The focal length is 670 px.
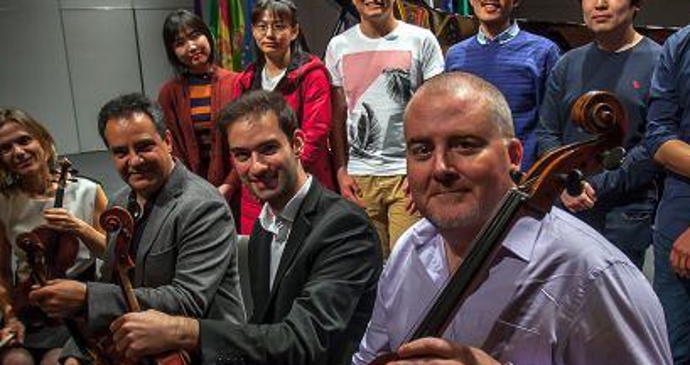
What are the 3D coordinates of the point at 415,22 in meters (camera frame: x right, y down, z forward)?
(0.54, -1.19, 5.07)

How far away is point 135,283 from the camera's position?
1.98m

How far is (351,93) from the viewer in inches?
118

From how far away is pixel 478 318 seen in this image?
3.48 ft

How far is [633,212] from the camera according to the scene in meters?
2.22

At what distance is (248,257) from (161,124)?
0.50 meters

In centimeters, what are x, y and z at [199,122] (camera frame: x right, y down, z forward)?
(-66, -27, 324)

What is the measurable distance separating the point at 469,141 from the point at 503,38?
71.1 inches

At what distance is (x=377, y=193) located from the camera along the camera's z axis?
291cm

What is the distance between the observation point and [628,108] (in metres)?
2.24

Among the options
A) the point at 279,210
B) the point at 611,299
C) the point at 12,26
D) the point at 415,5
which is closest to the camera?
the point at 611,299

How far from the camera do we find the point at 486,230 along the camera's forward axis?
0.95 meters

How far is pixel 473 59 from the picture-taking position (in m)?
2.80

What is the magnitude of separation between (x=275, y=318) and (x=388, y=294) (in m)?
0.53

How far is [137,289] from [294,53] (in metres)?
1.64

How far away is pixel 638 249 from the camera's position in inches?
89.0

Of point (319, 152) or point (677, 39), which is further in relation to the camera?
point (319, 152)

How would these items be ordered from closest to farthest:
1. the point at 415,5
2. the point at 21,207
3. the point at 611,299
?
the point at 611,299
the point at 21,207
the point at 415,5

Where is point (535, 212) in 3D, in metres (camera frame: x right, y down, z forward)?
(0.28, 0.04, 0.97)

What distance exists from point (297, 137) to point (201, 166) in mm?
1408

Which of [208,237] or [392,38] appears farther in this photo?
[392,38]

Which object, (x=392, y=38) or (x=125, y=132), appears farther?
(x=392, y=38)

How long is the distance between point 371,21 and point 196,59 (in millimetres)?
865
